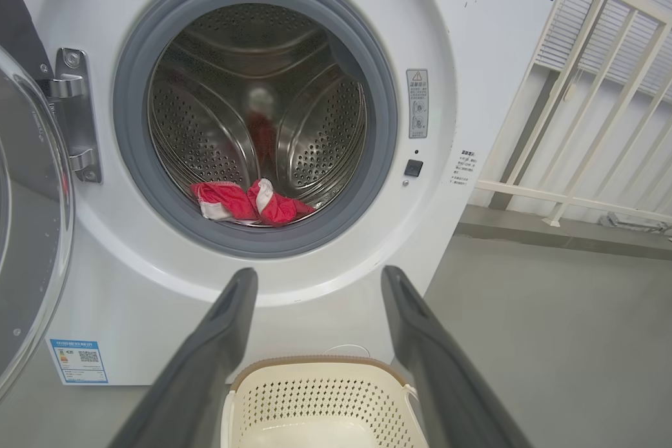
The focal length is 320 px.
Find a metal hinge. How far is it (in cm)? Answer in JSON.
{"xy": [74, 116], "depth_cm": 31.9}
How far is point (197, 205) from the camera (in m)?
0.464
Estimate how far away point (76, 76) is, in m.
0.307
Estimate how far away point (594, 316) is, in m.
1.015
